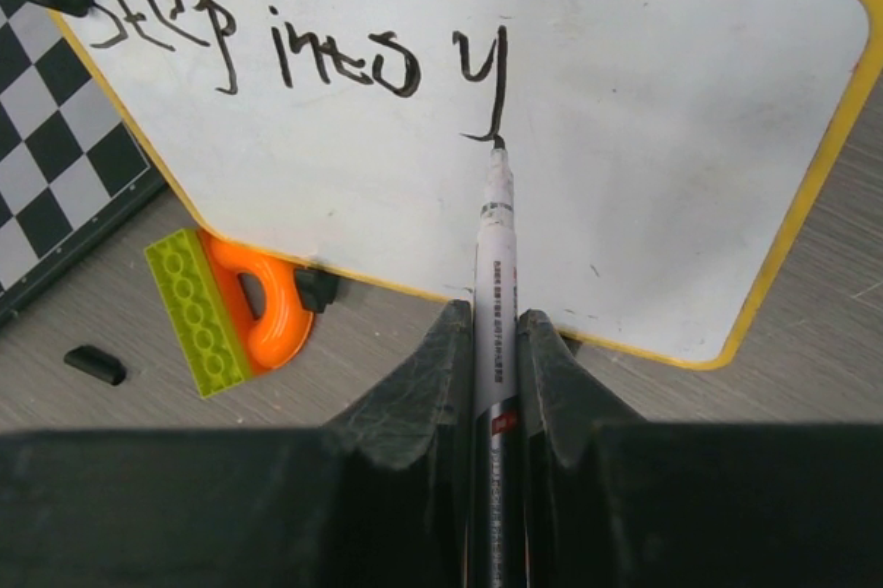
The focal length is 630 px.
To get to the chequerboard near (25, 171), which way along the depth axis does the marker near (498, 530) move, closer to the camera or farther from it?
farther
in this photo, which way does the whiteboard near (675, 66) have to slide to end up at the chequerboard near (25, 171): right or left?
left
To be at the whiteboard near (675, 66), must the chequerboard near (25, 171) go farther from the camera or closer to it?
closer
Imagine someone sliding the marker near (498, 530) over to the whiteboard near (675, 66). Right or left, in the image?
right
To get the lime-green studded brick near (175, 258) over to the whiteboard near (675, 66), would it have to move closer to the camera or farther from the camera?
closer
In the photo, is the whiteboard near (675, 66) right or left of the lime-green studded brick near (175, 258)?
right
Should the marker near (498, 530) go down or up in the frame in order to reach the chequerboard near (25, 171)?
up
